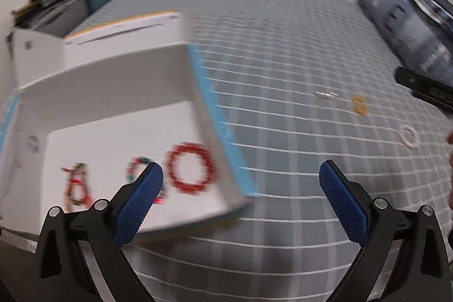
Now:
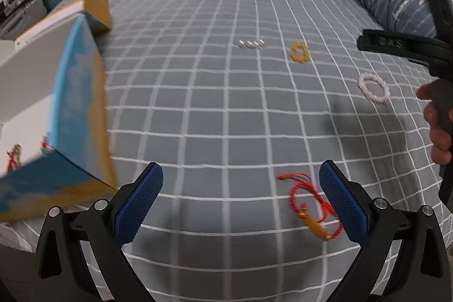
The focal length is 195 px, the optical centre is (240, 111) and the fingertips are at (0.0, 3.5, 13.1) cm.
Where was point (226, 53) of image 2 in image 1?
[307, 101]
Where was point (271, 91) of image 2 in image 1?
[347, 139]
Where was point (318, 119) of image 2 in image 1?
[376, 161]
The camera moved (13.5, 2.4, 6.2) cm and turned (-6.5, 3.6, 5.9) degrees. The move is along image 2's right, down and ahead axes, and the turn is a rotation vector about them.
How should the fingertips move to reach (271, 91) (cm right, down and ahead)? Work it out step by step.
In image 1: (347, 139)
Lens distortion: too large to triangulate
Estimated depth ~ 27.2 cm
Right of the camera = (x - centre x) * depth / focal length = (271 - 240) * 27.2 / 195 = 4.3 cm
Down from the camera = (y - centre y) * depth / focal length = (91 - 111) * 27.2 / 195 = -2.8 cm
Offset = (right, down, depth) - fingertips = (4.3, -2.8, 27.2) - (0.0, 3.5, 13.1) = (4.3, -6.3, 14.1) cm
Would the fingertips close on that exact spot? no
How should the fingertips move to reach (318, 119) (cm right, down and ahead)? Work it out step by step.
In image 1: (376, 161)
Lens distortion: too large to triangulate
Estimated depth ~ 25.3 cm
Right of the camera ~ 10.7 cm
Down from the camera ~ 1.1 cm
Offset = (right, down, depth) - fingertips = (10.7, 1.1, 25.3) - (0.0, 3.5, 13.1) = (10.7, -2.4, 12.2) cm
Would the fingertips close on that exact spot? no
